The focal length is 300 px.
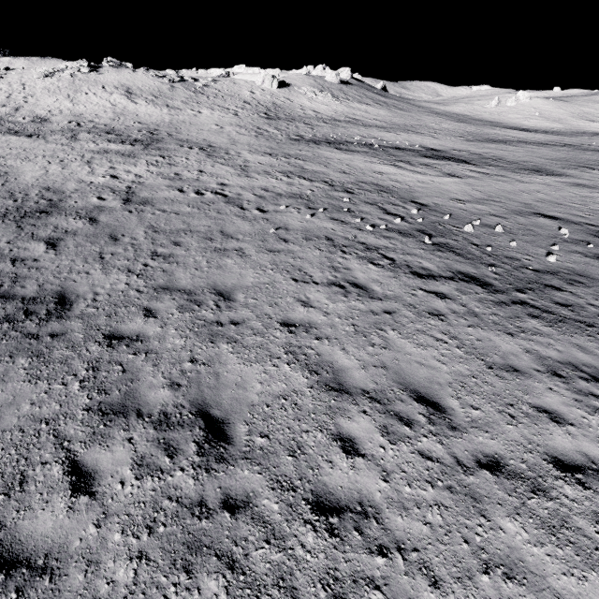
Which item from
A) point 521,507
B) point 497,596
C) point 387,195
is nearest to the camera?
point 497,596

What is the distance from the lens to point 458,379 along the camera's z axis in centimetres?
641

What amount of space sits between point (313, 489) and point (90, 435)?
3797mm

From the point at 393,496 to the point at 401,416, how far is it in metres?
1.46

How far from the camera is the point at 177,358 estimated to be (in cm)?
655

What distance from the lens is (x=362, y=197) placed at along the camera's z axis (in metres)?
16.7

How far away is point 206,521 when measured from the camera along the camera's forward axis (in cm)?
413

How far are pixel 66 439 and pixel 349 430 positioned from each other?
476 cm

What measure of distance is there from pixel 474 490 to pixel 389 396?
1.92 metres

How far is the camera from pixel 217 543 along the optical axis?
395 centimetres

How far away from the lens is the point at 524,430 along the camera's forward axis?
550 centimetres

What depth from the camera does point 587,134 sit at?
55.2 meters

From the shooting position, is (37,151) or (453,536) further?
(37,151)

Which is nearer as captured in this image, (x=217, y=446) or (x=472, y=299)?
(x=217, y=446)

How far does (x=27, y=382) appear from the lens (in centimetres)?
583

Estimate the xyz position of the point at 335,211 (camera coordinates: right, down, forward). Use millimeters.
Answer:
(1767, -4337, 14688)

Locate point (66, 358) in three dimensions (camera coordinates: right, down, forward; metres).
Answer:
(-4.95, 1.27, 6.38)

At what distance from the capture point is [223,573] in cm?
371

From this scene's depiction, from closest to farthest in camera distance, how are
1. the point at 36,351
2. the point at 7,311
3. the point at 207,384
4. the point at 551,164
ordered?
the point at 207,384 → the point at 36,351 → the point at 7,311 → the point at 551,164

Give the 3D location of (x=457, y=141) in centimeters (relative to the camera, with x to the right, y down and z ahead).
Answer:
(1938, -1938, 3681)

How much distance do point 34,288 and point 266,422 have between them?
7898 mm

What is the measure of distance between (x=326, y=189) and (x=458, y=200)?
758 centimetres

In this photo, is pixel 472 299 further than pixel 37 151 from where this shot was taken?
No
